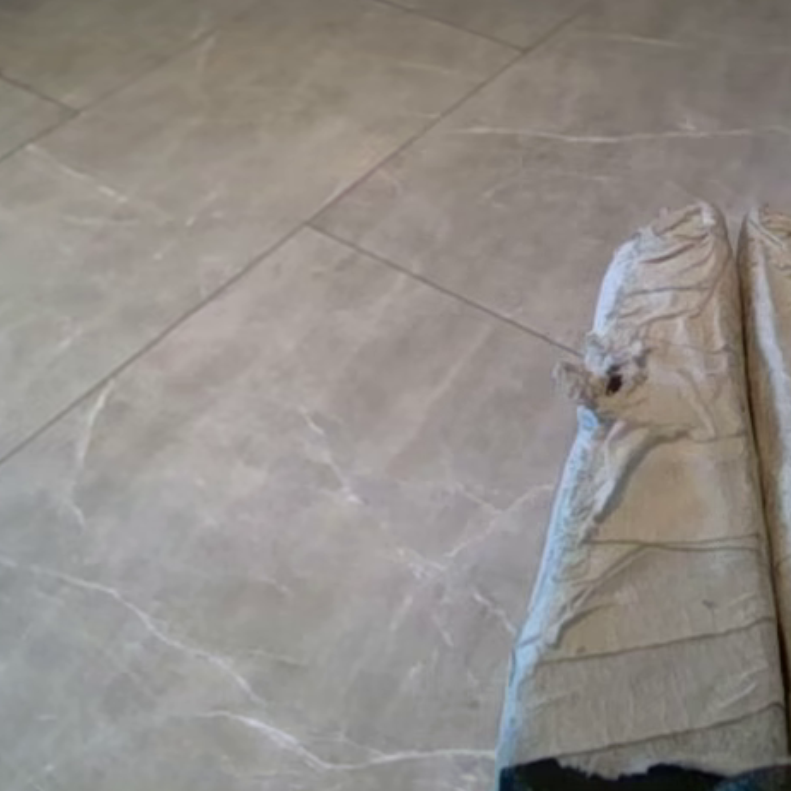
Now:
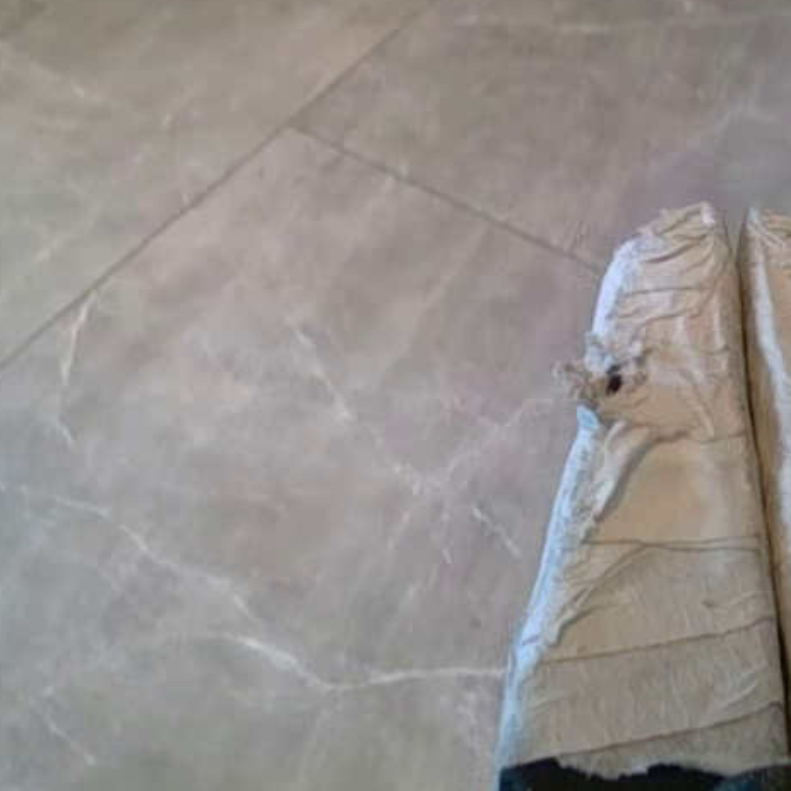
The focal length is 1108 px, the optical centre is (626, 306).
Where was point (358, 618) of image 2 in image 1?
[359, 699]
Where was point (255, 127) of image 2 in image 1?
[275, 227]
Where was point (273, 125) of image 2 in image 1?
[291, 225]
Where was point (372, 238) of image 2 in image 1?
[383, 332]
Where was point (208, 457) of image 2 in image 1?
[216, 540]
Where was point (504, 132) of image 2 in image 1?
[512, 234]
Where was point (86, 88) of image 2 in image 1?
[114, 188]
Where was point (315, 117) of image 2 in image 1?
[332, 218]
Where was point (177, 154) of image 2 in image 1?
[198, 251]
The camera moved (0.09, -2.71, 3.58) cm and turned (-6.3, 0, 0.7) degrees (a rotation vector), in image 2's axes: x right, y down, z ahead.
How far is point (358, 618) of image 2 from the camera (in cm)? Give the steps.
Match in image 1: (359, 699)
Lens distortion: small
Without the rotation = (359, 699) rotated by (6.3, 0, -0.7) degrees = (371, 570)
Disparity in y = 570 - 618 = -48 px
Pixels from centre = 570 - 306 = 264 px
Depth = (focal length * move down - pixels from centre * move ahead) / disparity = (1108 * (-2.71) - 264 * 3.58) / (-48) = (-3002.68 - 945.12) / (-48) = -3947.8 / (-48) = 82.2 cm
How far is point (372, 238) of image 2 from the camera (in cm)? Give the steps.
Match in image 1: (383, 332)
Lens distortion: small
Without the rotation = (383, 332) rotated by (6.3, 0, -0.7) degrees = (382, 213)
Disparity in y = 213 - 238 = -25 px
Pixels from centre = 213 - 306 = -93 px
Depth = (focal length * move down - pixels from centre * move ahead) / disparity = (1108 * (-2.71) - (-93) * 3.58) / (-25) = (-3002.68 - (-332.94)) / (-25) = -2669.74 / (-25) = 106.8 cm
